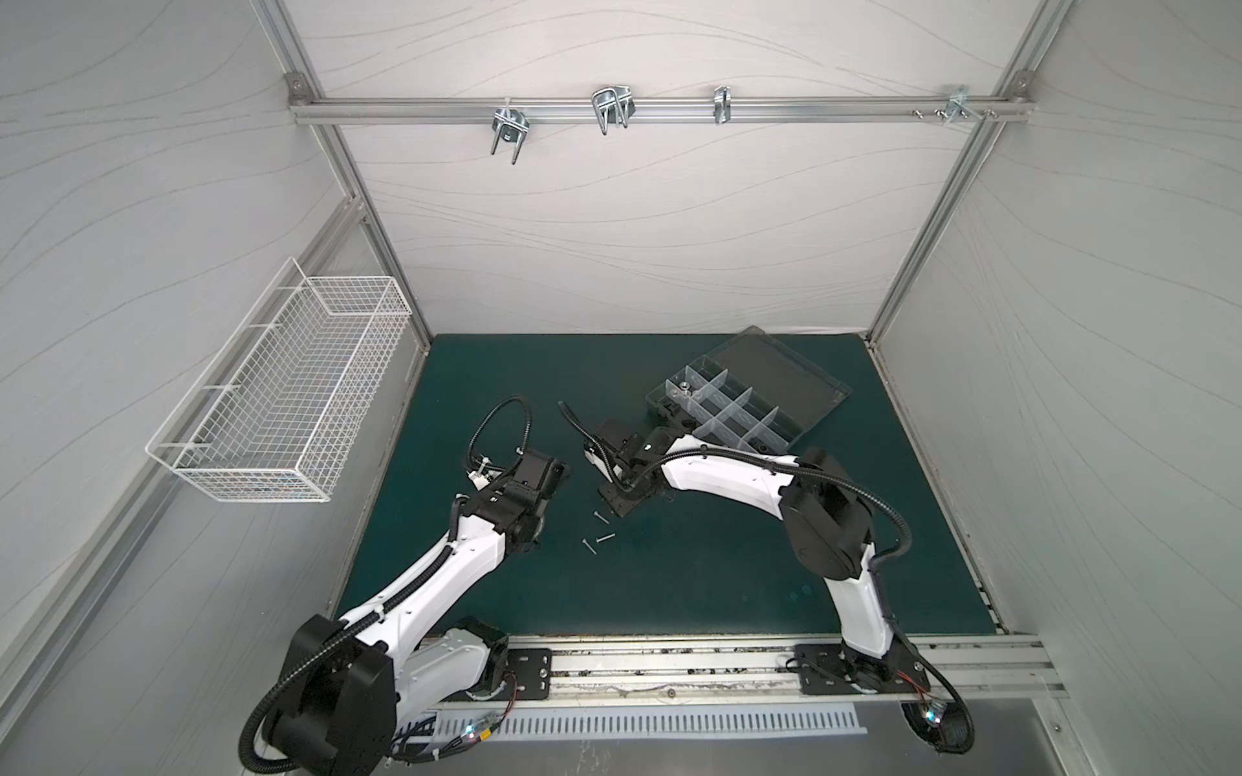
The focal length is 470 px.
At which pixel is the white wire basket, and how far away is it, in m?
(281, 414), 0.697 m
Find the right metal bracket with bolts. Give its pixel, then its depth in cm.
(958, 105), 78.6 cm
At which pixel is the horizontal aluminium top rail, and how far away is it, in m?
(592, 109), 0.691 m
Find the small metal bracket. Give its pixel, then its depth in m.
(723, 112), 0.803 m
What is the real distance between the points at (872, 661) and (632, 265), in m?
0.868
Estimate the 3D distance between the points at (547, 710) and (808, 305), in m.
1.042
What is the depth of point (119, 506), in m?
0.513
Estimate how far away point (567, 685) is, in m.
0.744
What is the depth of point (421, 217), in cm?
101.1
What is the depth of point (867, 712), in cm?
72.3
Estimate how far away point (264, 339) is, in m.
0.686
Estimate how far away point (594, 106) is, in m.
0.688
